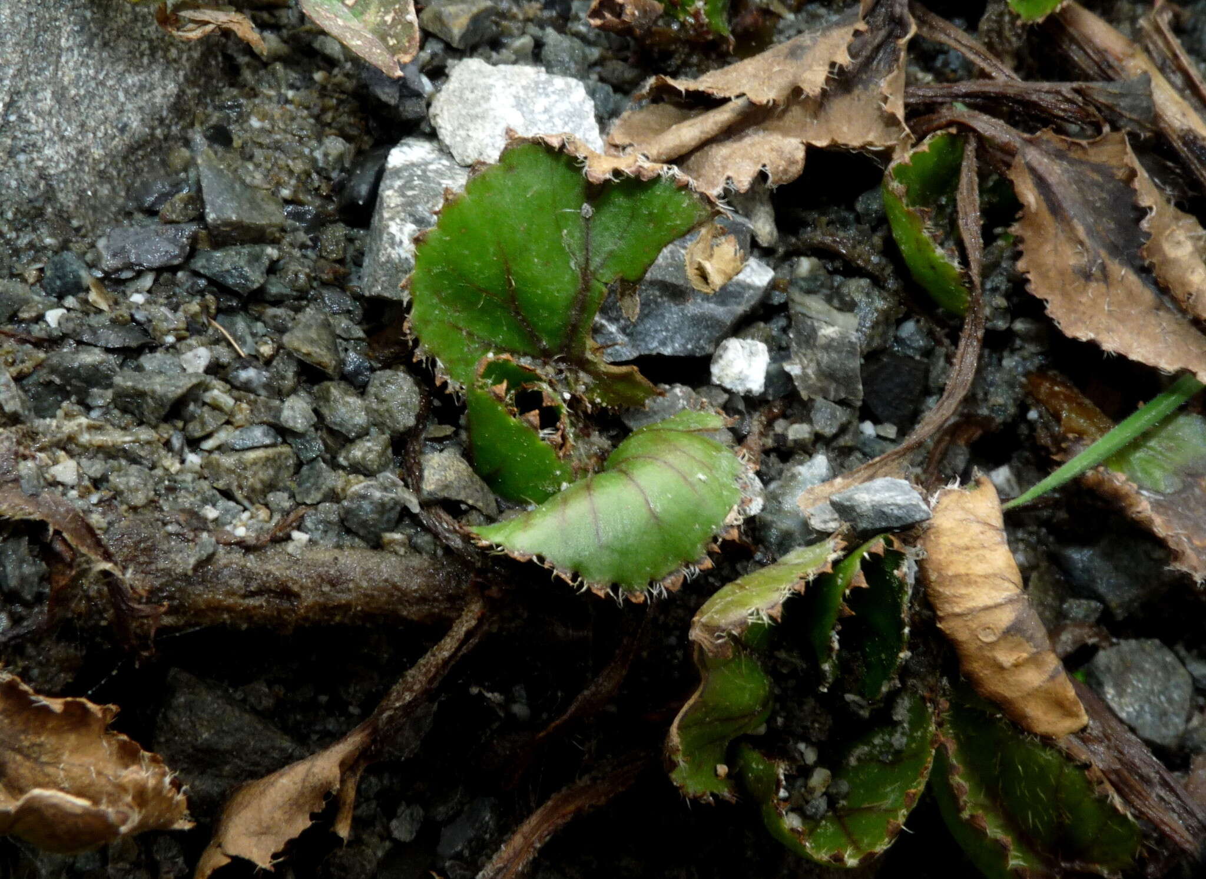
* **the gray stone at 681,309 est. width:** 1.3 cm
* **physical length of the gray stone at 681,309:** 2.2 cm
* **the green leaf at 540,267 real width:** 3.3 cm
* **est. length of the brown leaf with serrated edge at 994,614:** 2.8 cm
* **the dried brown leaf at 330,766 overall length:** 4.0 cm
